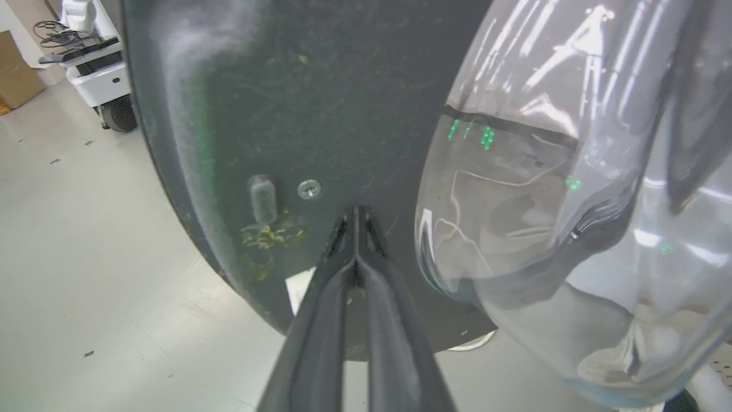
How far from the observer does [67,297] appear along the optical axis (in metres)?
0.719

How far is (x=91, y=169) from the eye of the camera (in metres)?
1.194

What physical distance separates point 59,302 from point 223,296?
1.605ft

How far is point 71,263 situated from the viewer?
809 mm

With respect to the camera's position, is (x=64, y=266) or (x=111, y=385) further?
(x=64, y=266)

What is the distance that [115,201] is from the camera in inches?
39.70

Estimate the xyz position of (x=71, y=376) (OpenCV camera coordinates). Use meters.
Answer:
(-0.646, 0.392, 0.567)

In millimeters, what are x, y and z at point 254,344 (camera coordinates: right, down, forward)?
(-235, 311, 591)

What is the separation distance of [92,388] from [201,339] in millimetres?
238

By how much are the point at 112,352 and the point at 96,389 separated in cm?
8.3

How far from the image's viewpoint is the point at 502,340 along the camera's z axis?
52.4 cm

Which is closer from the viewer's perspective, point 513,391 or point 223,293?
point 513,391

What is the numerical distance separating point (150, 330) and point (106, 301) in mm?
189

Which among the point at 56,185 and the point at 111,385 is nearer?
the point at 111,385

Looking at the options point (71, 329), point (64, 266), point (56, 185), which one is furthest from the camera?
point (56, 185)

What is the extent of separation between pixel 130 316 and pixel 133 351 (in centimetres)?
9.5

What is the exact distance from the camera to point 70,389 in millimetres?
548

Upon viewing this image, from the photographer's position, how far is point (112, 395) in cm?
53.6

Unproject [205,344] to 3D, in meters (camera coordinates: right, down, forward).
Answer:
(-0.347, 0.320, 0.600)

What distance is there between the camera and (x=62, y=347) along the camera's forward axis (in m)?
0.616

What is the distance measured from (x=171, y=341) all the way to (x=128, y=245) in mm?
410

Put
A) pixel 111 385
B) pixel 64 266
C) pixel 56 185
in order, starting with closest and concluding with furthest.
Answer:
pixel 111 385 < pixel 64 266 < pixel 56 185

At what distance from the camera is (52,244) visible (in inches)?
34.63
